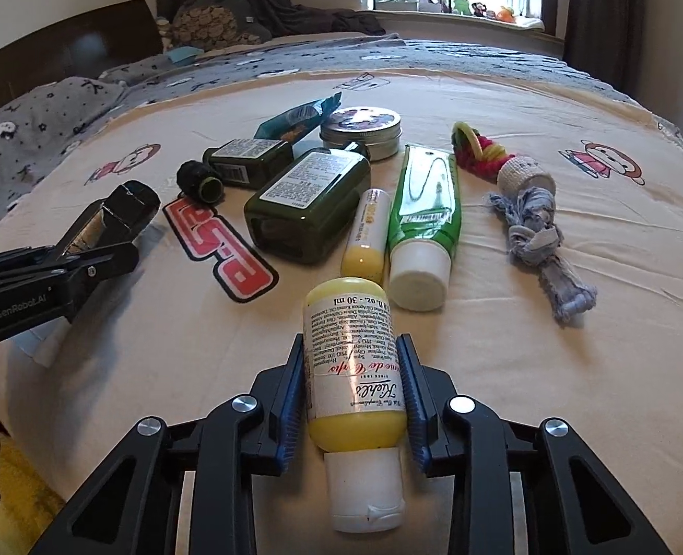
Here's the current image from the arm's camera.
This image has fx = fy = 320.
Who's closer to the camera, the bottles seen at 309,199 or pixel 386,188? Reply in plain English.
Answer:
In the comparison between the bottles seen at 309,199 and pixel 386,188, the closer to the camera is the bottles seen at 309,199.
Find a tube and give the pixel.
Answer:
426,214
